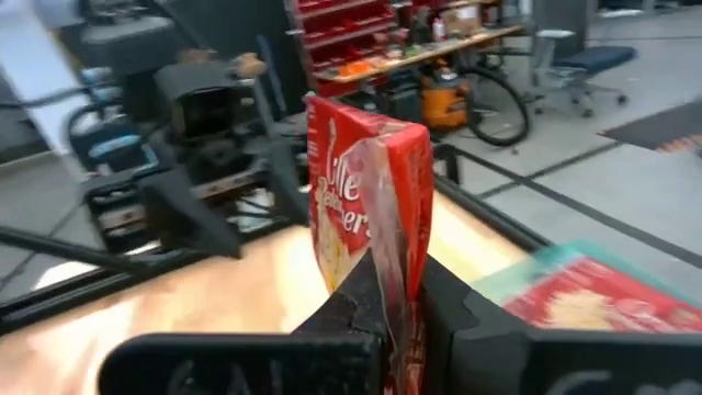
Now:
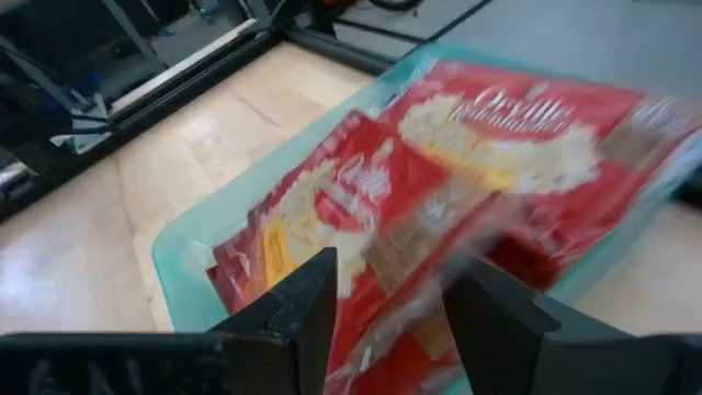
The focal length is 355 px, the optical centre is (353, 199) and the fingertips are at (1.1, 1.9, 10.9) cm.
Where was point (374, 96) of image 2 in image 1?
[526, 271]
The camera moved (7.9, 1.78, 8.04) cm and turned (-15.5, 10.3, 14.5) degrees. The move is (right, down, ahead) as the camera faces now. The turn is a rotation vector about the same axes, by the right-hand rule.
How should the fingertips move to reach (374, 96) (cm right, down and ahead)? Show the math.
Match in image 1: (526, 271)
Lens distortion: small
With the camera's turn undone = (526, 271) rotated by (15.5, -10.3, -14.5) degrees = (452, 139)
Disparity in x = 452 - 374 = 78 px
Pixels from centre = 452 - 353 = 99 px
Depth = (focal length * move right - pixels from centre * move ahead) / disparity = (355 * 7.9 - 99 * 8.04) / 78 = (2804.5 - 795.96) / 78 = 2008.54 / 78 = 25.8 cm
Right of the camera = (x - centre x) * depth / focal length = (374 - 353) * 25.8 / 355 = 1.5 cm
Down from the camera = (y - centre y) * depth / focal length = (96 - 199) * 25.8 / 355 = -7.5 cm
From the fingertips = (right, down, depth) - fingertips = (1.5, -7.5, 25.8) - (1.1, 1.9, 10.9) = (0.4, -9.4, 14.9) cm
If I closed now, would that point be between the fingertips? no
